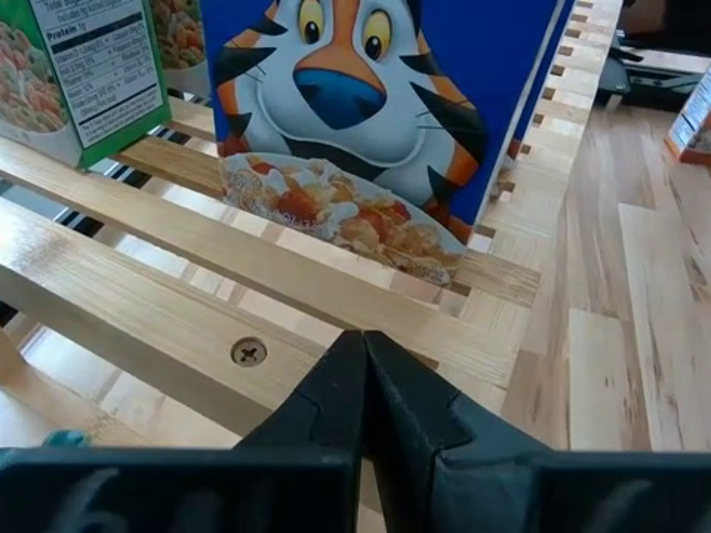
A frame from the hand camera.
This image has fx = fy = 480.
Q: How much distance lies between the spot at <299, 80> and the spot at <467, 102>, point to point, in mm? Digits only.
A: 37
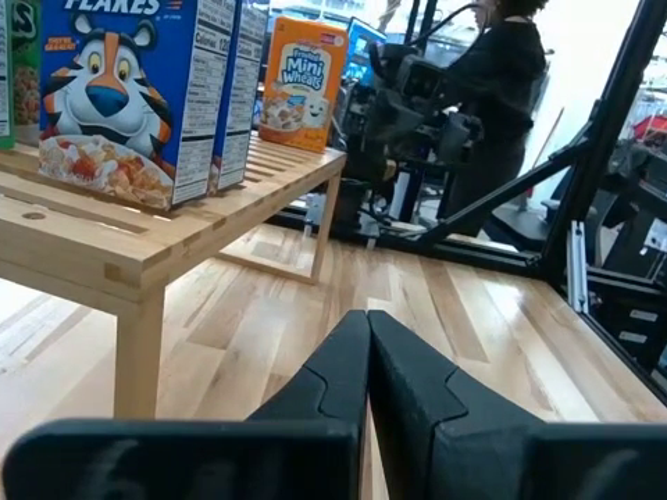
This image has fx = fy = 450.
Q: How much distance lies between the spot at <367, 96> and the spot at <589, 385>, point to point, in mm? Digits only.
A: 409
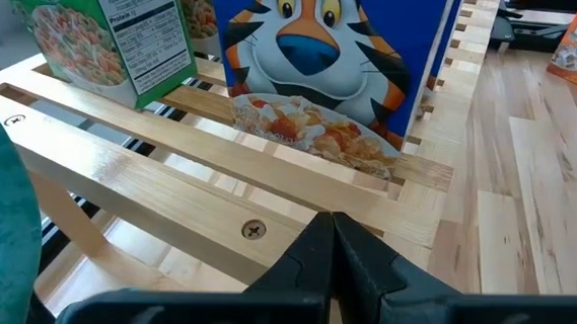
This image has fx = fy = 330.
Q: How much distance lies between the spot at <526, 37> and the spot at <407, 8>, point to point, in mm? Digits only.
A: 592
